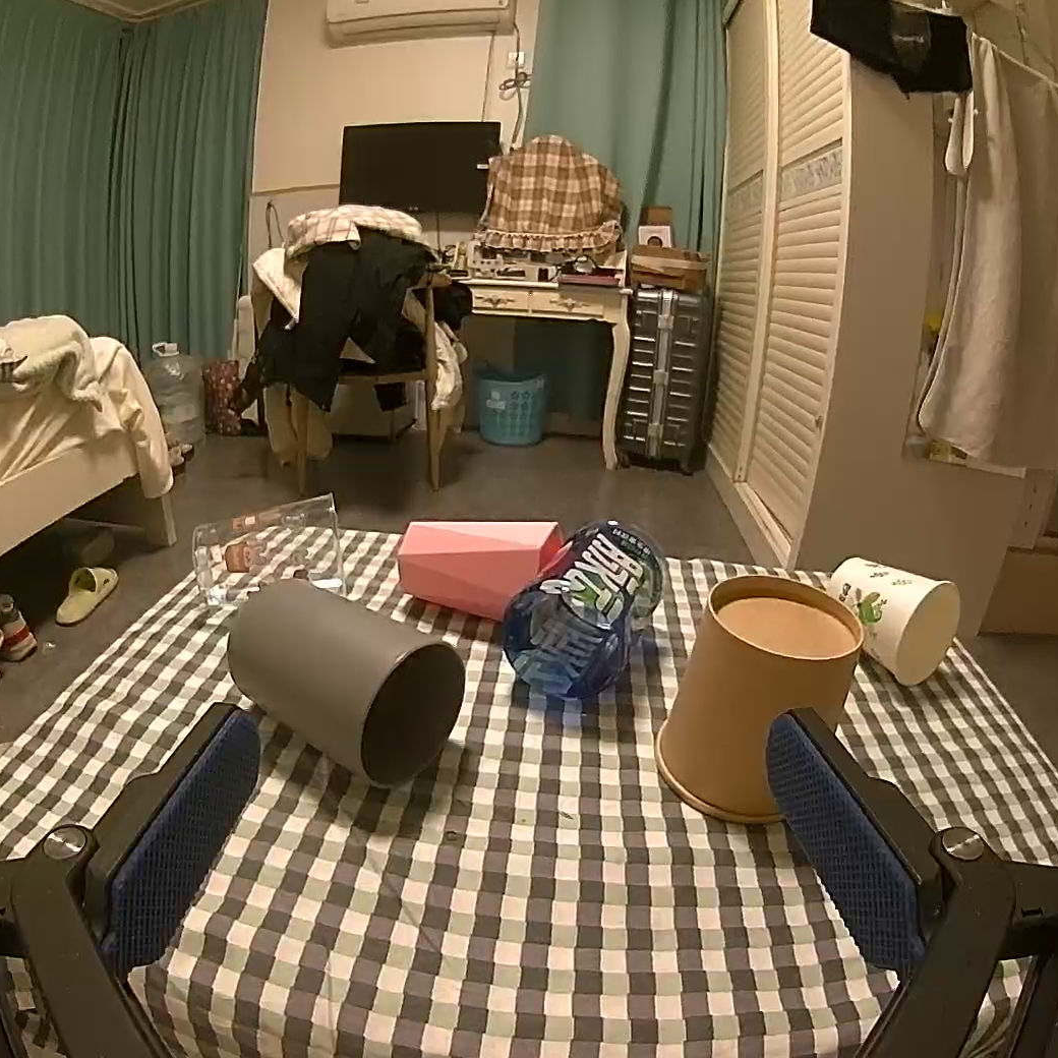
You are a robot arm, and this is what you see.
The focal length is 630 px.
width of the blue bottle seen at <586, 611>: 6.0 centimeters
farther from viewpoint the blue bottle seen at <586, 611> vs the checkered tablecloth seen at <535, 906>: the blue bottle
3D dist the brown paper cup seen at <759, 698> to the blue bottle seen at <586, 611>: 9.7 centimeters
